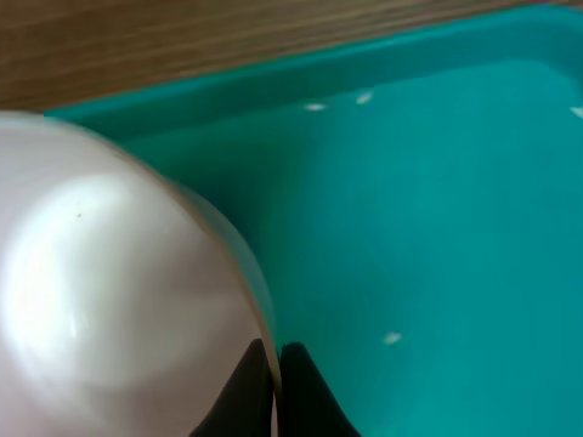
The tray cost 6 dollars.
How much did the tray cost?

6 dollars

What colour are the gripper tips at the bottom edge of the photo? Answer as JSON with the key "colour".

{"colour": "black"}

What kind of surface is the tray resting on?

a brown wooden surface

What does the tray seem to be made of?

plastic

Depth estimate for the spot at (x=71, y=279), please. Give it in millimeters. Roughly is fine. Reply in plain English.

The depth at the spot at (x=71, y=279) is 137 millimetres.

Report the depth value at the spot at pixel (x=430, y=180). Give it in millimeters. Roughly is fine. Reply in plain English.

The camera is separated from the spot at pixel (x=430, y=180) by 161 millimetres.

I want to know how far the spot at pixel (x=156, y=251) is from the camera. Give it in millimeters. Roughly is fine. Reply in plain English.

The spot at pixel (x=156, y=251) is at a depth of 138 millimetres.

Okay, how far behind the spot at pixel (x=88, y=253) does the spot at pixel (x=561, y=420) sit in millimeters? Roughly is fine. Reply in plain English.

Along the optical axis, the spot at pixel (x=561, y=420) lies beyond the spot at pixel (x=88, y=253) by 31 millimetres.

